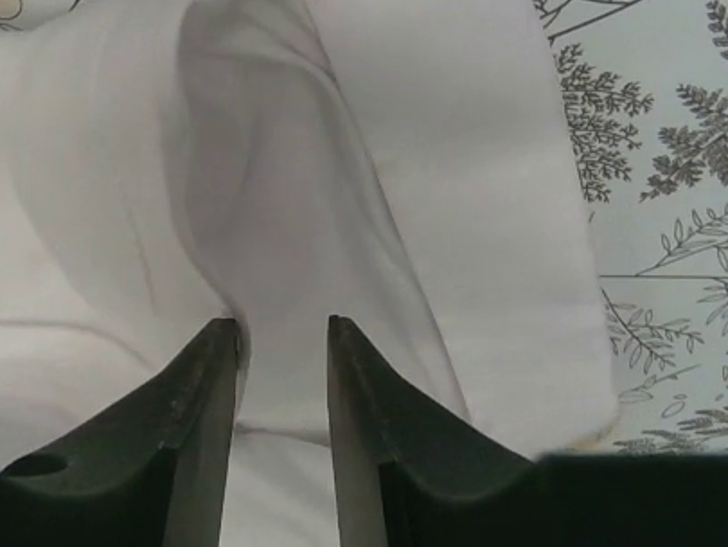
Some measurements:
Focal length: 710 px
camera range to the point at (446, 448):
83 mm
depth reading for the point at (182, 295):
178 mm
lens-to-point at (381, 171) distance:
182 mm
camera-to-point at (705, 60) distance:
183 mm
the point at (667, 211) camera distance:
210 mm
camera depth of the point at (311, 222):
182 mm
